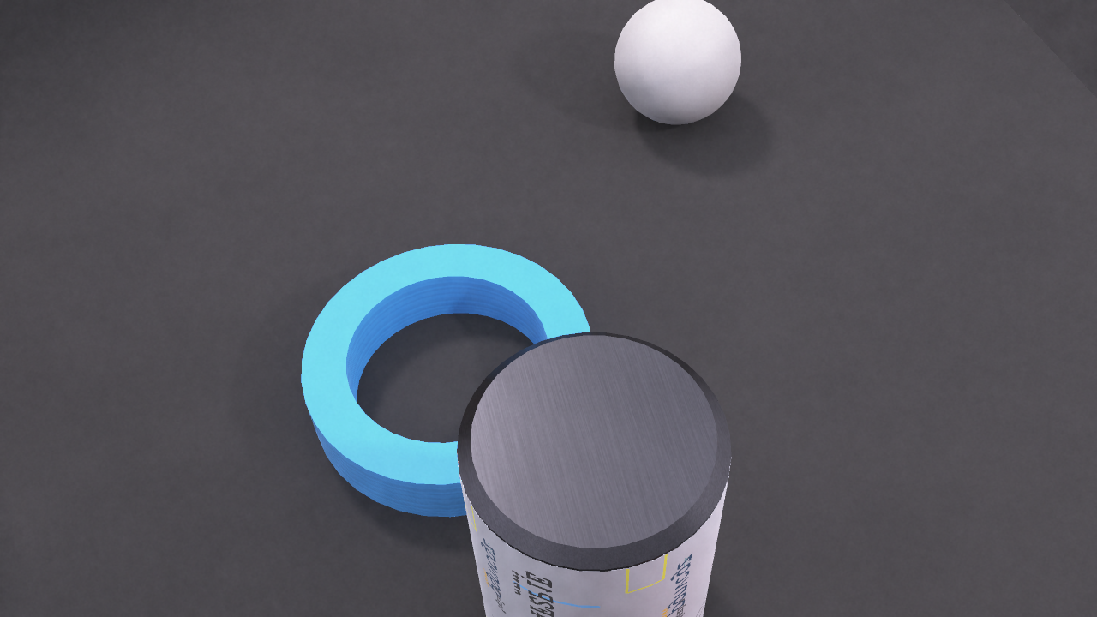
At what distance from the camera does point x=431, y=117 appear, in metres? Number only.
0.546
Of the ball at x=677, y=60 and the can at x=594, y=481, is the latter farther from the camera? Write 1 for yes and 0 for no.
0
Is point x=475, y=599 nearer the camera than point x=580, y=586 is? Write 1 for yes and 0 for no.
0
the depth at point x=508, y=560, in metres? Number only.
0.305
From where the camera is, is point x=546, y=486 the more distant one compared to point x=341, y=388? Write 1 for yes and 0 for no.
0
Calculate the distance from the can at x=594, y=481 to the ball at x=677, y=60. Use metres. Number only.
0.249
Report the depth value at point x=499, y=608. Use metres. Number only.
0.344
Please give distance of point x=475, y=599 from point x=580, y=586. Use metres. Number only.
0.110
